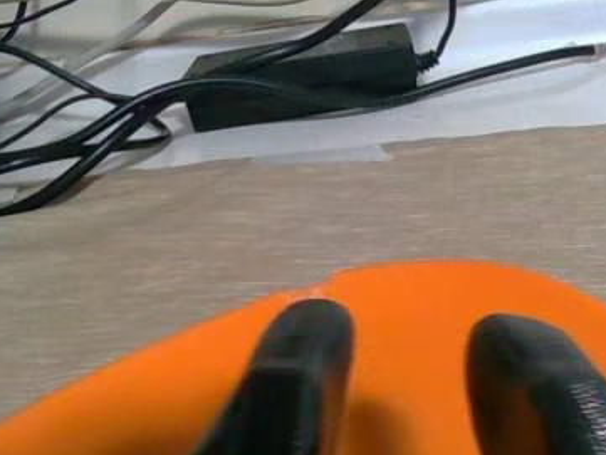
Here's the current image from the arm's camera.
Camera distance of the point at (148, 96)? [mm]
368 mm

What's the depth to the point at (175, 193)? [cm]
33.6 cm

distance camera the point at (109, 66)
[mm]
468 mm

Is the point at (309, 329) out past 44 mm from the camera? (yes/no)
yes

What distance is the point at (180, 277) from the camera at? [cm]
26.2 cm

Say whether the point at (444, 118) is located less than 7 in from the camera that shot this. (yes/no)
no

